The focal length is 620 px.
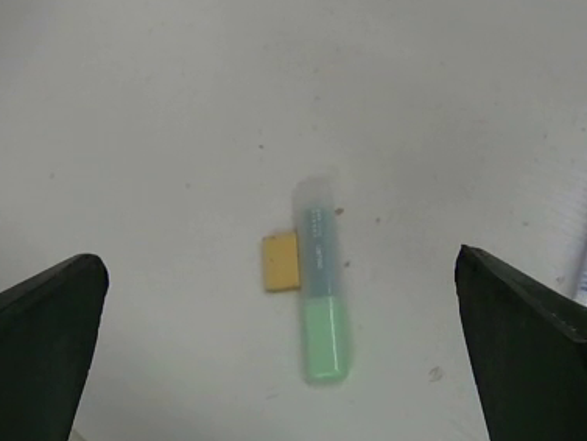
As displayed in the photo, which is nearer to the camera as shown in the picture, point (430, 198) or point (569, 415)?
point (569, 415)

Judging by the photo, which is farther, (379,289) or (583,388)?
(379,289)

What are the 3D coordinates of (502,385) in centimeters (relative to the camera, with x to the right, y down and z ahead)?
(3.9, 3.1, 11.7)

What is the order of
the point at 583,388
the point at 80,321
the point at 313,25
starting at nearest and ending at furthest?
the point at 583,388 < the point at 80,321 < the point at 313,25

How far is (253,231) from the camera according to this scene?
38.8cm

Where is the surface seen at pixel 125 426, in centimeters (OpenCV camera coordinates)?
(-10.3, 12.5, 38.3)

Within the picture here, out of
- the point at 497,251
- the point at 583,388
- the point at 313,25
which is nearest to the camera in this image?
the point at 583,388

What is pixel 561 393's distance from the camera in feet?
0.298

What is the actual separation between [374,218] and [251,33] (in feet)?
0.534

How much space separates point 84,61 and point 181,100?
0.098 meters

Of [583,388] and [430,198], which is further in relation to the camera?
[430,198]

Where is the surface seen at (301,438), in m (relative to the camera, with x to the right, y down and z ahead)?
(0.004, 0.121, 0.348)

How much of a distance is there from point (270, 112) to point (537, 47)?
171 mm

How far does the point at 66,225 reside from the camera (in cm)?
43.4

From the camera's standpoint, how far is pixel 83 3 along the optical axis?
484 mm

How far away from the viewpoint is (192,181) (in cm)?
41.1

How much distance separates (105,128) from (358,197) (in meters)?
0.198

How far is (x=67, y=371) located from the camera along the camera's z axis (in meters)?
0.128

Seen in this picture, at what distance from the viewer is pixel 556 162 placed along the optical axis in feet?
1.116

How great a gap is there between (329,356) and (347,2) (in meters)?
0.231

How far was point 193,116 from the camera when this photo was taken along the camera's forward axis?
1.389 feet

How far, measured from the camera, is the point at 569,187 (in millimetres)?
335

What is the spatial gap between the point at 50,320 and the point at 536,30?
1.106 feet
